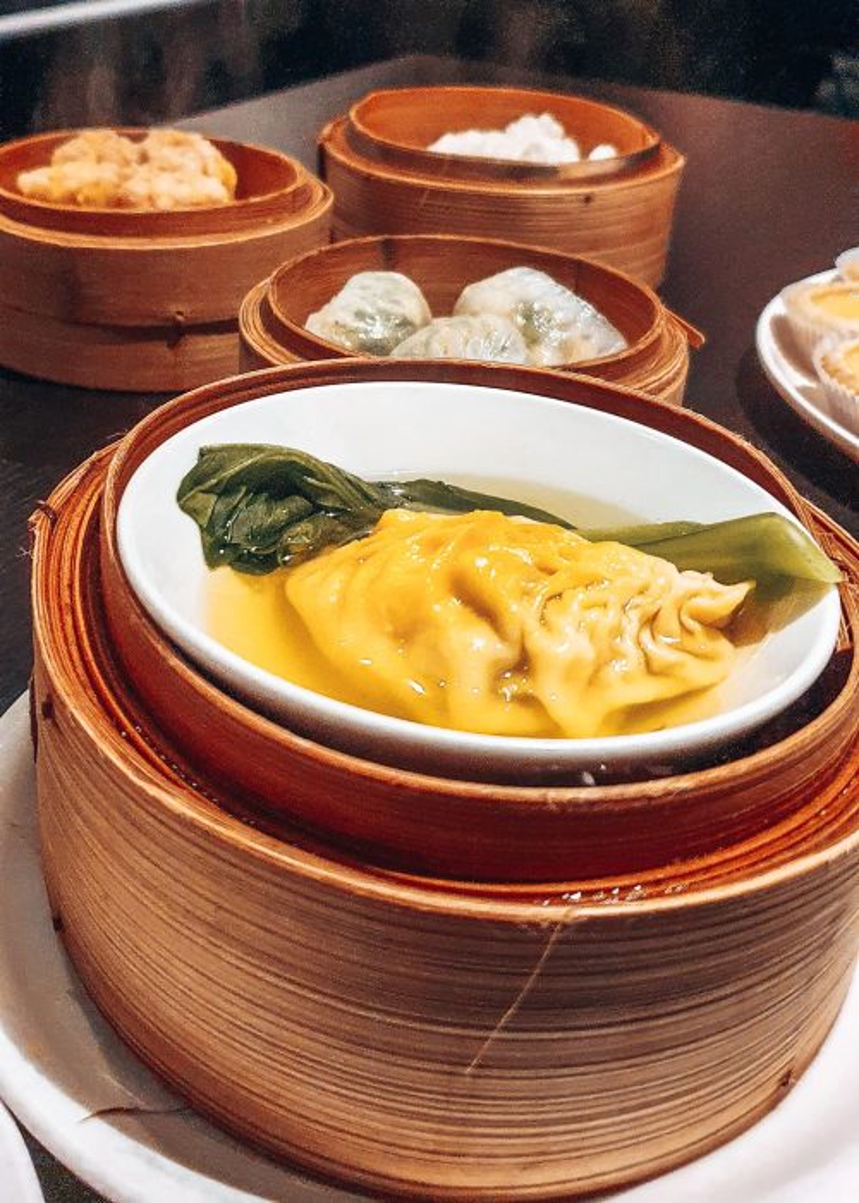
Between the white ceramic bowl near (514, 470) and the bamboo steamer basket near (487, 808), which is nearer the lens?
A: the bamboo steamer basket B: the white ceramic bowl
A
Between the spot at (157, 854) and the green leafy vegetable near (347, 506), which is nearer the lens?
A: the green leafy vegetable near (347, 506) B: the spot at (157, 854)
B
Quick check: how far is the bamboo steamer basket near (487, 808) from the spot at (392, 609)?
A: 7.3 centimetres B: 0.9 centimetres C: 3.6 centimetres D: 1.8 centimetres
A
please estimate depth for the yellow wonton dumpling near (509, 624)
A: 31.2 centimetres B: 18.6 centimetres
A
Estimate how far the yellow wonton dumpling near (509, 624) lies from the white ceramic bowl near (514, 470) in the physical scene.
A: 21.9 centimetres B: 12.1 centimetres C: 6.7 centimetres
C
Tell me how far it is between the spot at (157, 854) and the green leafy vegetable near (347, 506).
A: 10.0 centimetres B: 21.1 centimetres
A
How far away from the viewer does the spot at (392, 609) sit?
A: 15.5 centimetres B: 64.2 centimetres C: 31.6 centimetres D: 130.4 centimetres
C
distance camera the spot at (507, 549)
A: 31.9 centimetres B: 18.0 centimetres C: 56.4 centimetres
A
